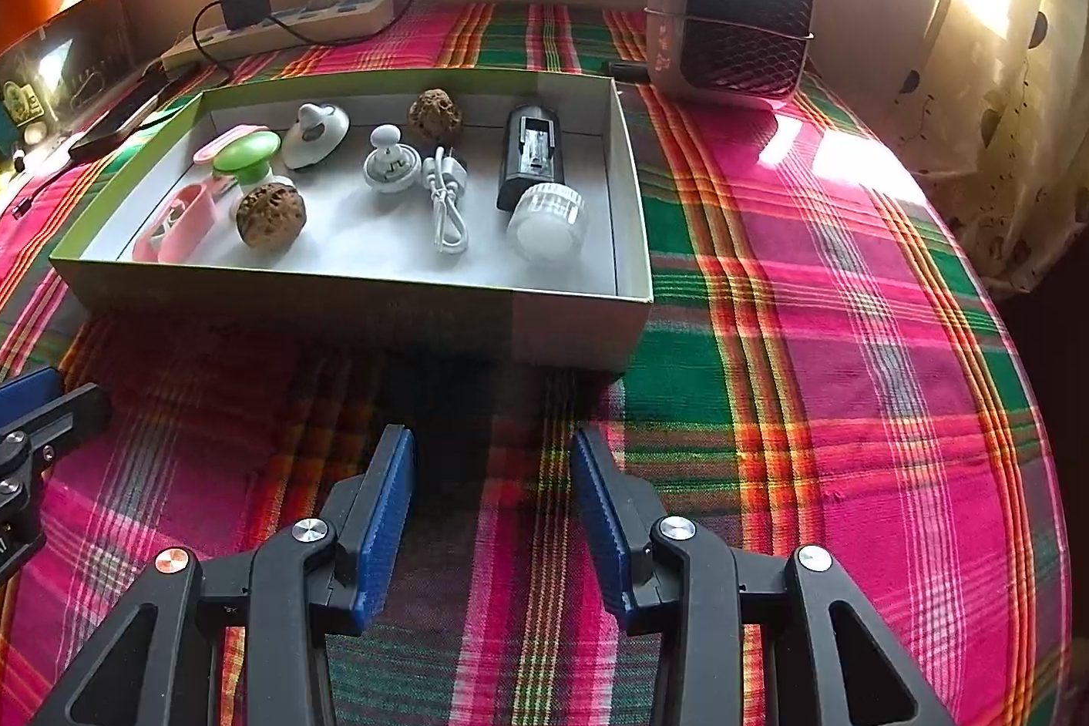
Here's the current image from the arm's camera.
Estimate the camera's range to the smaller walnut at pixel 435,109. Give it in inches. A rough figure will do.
around 8 inches
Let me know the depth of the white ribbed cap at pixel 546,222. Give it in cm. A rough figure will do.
around 16 centimetres
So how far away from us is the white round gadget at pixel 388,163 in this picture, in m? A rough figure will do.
around 0.19 metres
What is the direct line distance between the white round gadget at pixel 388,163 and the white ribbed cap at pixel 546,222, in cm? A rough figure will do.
around 8 centimetres
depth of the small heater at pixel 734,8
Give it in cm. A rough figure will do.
around 21 centimetres
